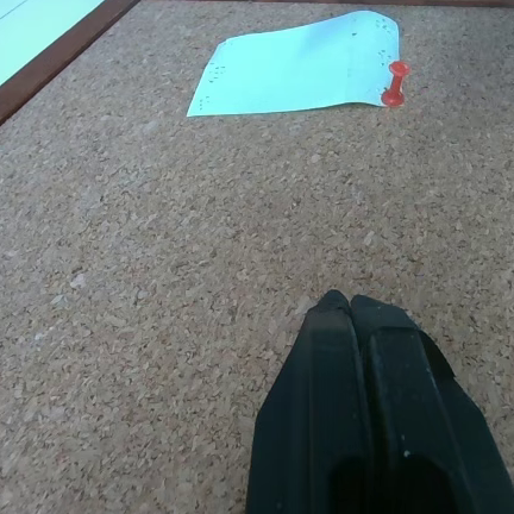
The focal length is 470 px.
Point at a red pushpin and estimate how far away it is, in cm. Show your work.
Location: (393, 96)
Opposite edges: (390, 107), (402, 62)
Size in pixels = sqrt((402 - 390)**2 + (107 - 62)**2) = 47 px
Real size ~ 1.4 cm
Depth = focal length * real size / size in pixels = 470 * 1.4 / 47 = 14.0 cm
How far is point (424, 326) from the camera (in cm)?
10.3
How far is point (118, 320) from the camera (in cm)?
11.4
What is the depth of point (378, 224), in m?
0.122
